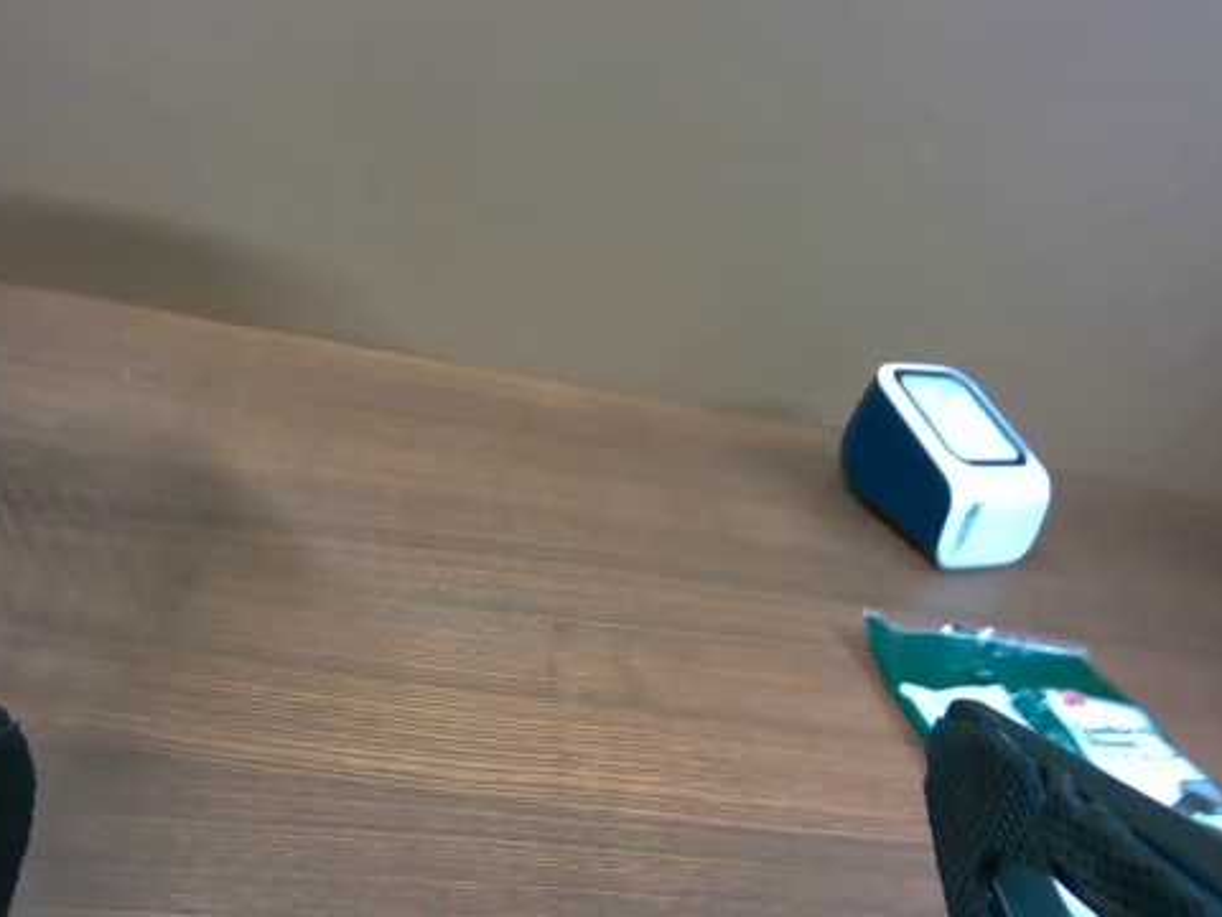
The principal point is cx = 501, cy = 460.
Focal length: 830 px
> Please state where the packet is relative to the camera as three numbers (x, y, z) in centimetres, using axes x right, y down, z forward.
25.5, 11.2, 40.1
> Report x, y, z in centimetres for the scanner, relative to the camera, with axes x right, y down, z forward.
27.2, -0.1, 49.8
